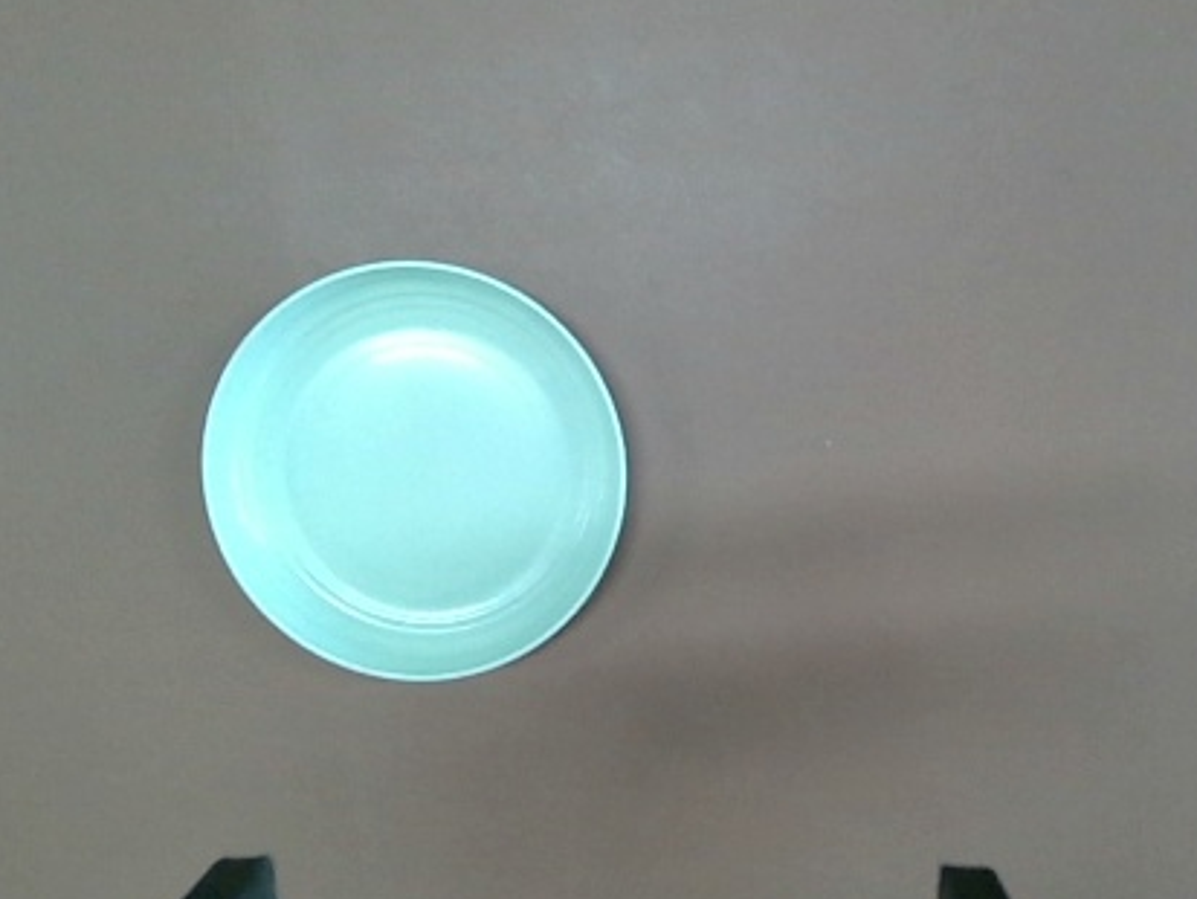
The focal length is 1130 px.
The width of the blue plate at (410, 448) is 0.20 meters.
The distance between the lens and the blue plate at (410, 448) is 0.54 meters.
